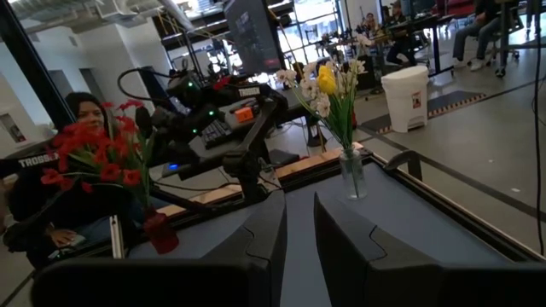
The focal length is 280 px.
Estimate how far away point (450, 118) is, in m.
3.038
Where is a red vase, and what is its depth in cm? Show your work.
Location: (162, 234)
Endpoints: (148, 210), (170, 251)
Apparent size = √((170 - 148)² + (251 - 210)²) = 47 px
Real size ≈ 11.9 cm
Depth = focal length × real size / apparent size = 280 × 11.9 / 47 = 70.9 cm
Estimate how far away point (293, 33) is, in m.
4.666
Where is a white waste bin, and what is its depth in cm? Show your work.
Location: (404, 82)
Endpoints: (403, 69), (416, 126)
Apparent size = √((416 - 403)² + (126 - 69)²) = 58 px
Real size ≈ 62.6 cm
Depth = focal length × real size / apparent size = 280 × 62.6 / 58 = 302.2 cm
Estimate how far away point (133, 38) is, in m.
5.134
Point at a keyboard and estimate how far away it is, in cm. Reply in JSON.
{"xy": [217, 132], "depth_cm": 125.3}
